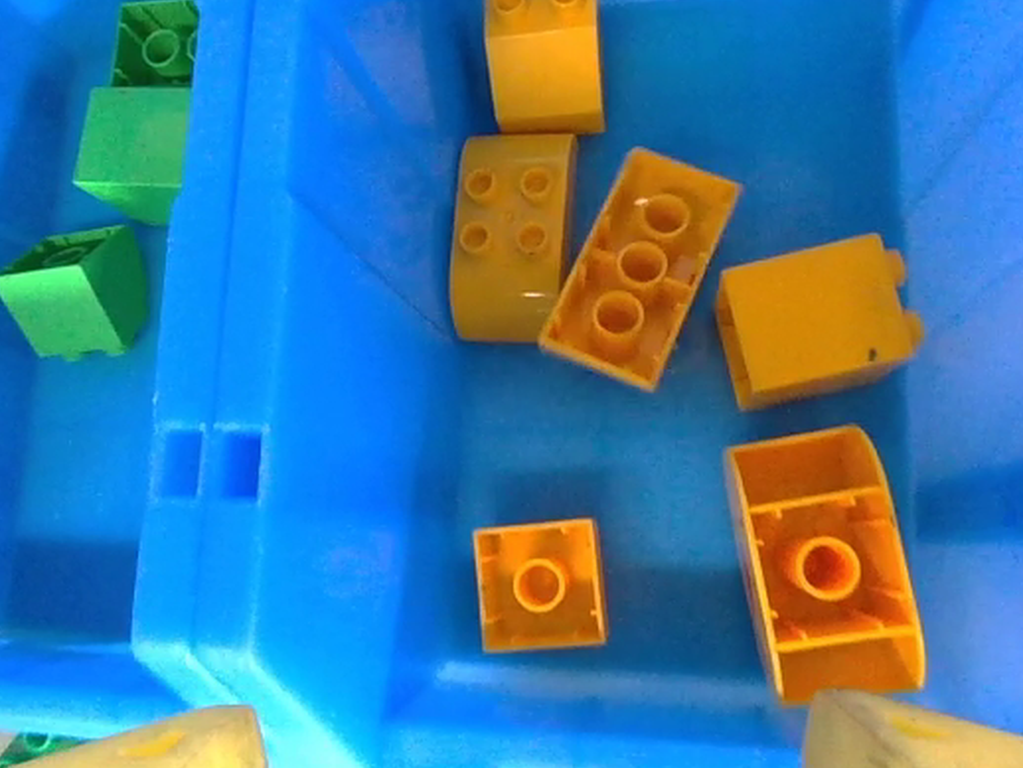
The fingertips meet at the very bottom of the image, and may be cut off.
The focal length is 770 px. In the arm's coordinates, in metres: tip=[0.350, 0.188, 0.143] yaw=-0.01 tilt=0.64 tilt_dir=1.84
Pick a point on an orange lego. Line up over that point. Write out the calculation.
Orange lego: at (617, 322)
Where the gripper would land: (623, 641)
Gap right in the image ≈ 0.003 m
Gap up in the image ≈ 0.086 m
Image right, in the arm's axes = (cos(yaw), sin(yaw)) = (cos(-0.01), sin(-0.01)) = (1.000, -0.010)
Image up, in the arm's axes = (-sin(yaw), cos(yaw)) = (0.010, 1.000)
Move = gap right × image right + gap up × image up = 0.003 × (1.000, -0.010) + 0.086 × (0.010, 1.000) = (0.004, 0.086) m
New position = tip + move = (0.350, 0.188) + (0.004, 0.086) = (0.354, 0.274) m
Distance to move = √(0.004² + 0.086²) = 0.086 m
Lined up to begin with (within 0.02 m)? 0.086 ≥ 0.02, so no
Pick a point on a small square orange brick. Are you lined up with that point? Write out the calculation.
Small square orange brick: at (542, 589)
Where the gripper would land: (623, 641)
Gap right in the image ≈ -0.019 m
Gap up in the image ≈ 0.015 m
Image right, in the arm's axes = (cos(yaw), sin(yaw)) = (cos(-0.01), sin(-0.01)) = (1.000, -0.010)
Image up, in the arm's axes = (-sin(yaw), cos(yaw)) = (0.010, 1.000)
Move = gap right × image right + gap up × image up = -0.019 × (1.000, -0.010) + 0.015 × (0.010, 1.000) = (-0.019, 0.015) m
New position = tip + move = (0.350, 0.188) + (-0.019, 0.015) = (0.331, 0.203) m
Distance to move = √((-0.019)² + 0.015²) = 0.024 m
Lined up (within 0.02 m)? 0.024 ≥ 0.02, so no
